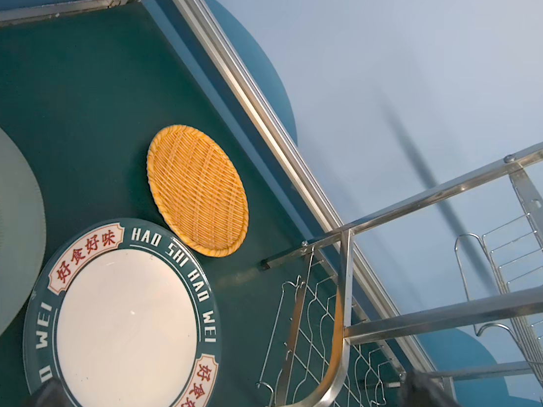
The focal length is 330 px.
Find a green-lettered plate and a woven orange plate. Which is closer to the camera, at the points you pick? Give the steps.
Green-lettered plate: at (124, 333), depth ≈ 29.6 cm
Woven orange plate: at (198, 188), depth ≈ 44.3 cm
Comparison: 29.6 < 44.3
Closer to the camera: green-lettered plate
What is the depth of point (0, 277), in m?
0.237
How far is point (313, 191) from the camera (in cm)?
54.0
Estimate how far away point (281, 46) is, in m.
0.495
